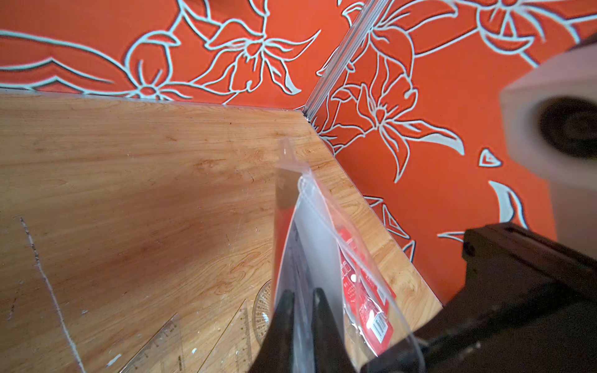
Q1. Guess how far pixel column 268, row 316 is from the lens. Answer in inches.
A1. About 11.2 inches.

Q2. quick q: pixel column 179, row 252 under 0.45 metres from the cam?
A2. Yes.

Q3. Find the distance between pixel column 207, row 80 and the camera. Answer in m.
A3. About 0.455 metres.

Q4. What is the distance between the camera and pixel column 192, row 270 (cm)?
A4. About 27.0 centimetres.

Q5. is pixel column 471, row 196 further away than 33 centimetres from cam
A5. Yes.

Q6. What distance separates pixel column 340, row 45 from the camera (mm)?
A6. About 599 millimetres.

